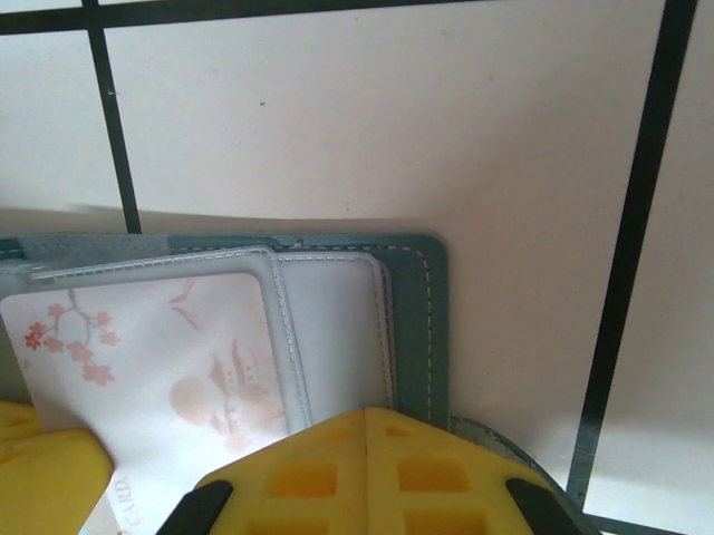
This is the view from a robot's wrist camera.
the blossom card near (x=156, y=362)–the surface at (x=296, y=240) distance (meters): 0.042
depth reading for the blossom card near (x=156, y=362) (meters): 0.096
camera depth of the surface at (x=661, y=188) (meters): 0.068
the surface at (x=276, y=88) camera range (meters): 0.080
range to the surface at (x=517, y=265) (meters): 0.079
